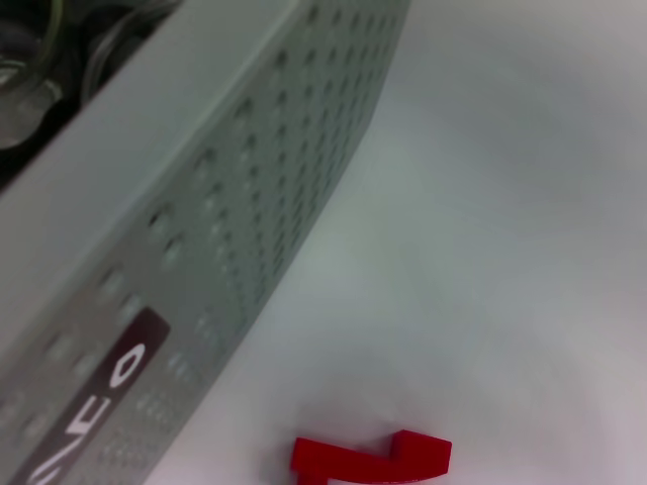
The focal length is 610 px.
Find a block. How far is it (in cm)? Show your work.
Pixel: (369, 460)
Edges: (291, 457), (450, 457)
Size in pixels = 450 − 291 = 159 px
Physical size ≈ 4.8 cm
Distance from the camera = focal length × physical size / size in pixels = 610 × 4.8 / 159 = 18.4 cm
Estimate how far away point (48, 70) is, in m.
0.186
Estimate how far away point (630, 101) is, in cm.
25.2
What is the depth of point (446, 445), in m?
0.191
